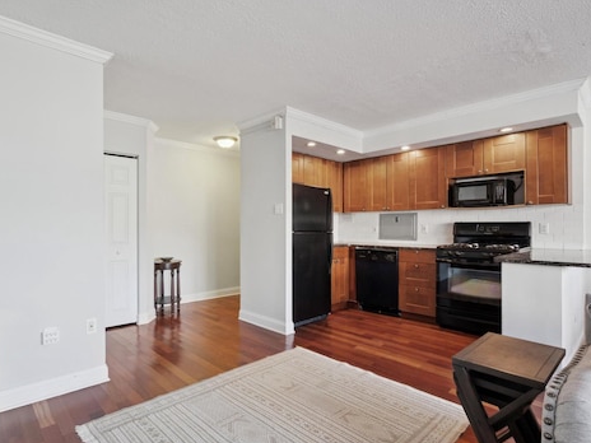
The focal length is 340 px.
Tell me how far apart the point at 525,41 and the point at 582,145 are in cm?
207

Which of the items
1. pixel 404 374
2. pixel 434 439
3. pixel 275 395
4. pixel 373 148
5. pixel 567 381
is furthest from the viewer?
pixel 373 148

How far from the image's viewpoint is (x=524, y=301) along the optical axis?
2922 millimetres

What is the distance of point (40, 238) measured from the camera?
7.13ft

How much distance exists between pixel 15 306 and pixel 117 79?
2.13 meters

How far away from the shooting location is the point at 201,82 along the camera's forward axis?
3.15m

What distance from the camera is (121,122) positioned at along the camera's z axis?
3960mm

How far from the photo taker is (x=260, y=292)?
4.23 metres

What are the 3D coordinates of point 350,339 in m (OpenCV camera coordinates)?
(0.57, 1.28, 3.76)

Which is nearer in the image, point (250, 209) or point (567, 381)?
point (567, 381)

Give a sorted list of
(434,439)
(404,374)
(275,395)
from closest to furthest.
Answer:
(434,439), (275,395), (404,374)

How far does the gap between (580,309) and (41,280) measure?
487 centimetres

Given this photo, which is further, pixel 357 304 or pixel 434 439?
pixel 357 304

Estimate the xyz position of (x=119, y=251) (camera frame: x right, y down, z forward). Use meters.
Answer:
(-2.21, 0.37, 3.97)

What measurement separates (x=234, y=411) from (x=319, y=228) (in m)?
2.68

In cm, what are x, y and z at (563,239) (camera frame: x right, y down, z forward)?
(295, 22, 422)

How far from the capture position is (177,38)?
2416mm

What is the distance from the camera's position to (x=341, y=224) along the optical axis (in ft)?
19.3

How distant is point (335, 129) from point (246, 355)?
306 cm

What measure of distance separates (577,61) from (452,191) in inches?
71.4

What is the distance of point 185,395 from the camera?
7.62 feet

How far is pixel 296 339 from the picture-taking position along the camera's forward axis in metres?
3.72

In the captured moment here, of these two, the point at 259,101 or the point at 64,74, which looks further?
the point at 259,101
